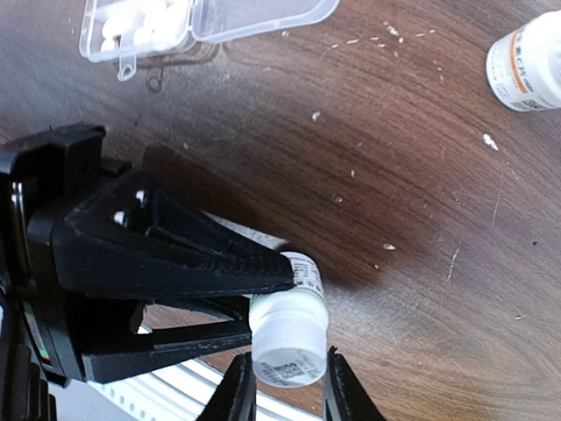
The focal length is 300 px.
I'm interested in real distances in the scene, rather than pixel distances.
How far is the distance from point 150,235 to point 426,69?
5.23 inches

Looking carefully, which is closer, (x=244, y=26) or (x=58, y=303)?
(x=58, y=303)

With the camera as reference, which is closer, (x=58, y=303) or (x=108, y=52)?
(x=58, y=303)

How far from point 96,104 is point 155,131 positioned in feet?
0.16

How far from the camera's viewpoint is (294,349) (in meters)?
0.08

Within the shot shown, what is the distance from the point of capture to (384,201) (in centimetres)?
12.0

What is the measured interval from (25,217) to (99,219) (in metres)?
0.02

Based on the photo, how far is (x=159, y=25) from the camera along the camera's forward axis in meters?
0.11

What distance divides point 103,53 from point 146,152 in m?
0.06

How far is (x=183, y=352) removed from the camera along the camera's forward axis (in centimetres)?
9.6

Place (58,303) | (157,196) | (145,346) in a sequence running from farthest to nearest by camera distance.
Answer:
(157,196) > (145,346) > (58,303)

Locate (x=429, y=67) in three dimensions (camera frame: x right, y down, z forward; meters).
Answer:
(0.060, -0.058, 0.103)

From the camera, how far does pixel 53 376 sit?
0.08 m

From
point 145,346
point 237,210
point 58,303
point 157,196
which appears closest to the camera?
point 58,303

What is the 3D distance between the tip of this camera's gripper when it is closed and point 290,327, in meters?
0.02

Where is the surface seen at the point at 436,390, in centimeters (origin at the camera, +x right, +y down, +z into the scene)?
(8.9, 10.7, 13.6)

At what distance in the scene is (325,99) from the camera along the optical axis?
0.379 ft

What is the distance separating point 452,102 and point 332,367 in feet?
0.36

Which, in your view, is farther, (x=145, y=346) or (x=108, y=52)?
(x=108, y=52)

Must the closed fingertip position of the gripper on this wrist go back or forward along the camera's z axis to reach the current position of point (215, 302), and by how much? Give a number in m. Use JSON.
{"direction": "forward", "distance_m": 0.028}

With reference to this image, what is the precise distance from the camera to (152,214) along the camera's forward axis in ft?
0.37

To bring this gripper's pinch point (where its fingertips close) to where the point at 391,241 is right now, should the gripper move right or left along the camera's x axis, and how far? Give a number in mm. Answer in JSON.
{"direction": "right", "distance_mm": 45}

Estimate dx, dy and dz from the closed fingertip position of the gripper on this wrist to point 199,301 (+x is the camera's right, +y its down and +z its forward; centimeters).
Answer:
(-3.9, -1.4, 3.0)

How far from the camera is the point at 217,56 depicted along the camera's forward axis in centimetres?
12.0

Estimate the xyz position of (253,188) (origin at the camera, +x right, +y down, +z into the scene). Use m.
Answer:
(-0.014, -0.009, 0.131)

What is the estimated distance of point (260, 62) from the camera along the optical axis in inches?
4.61
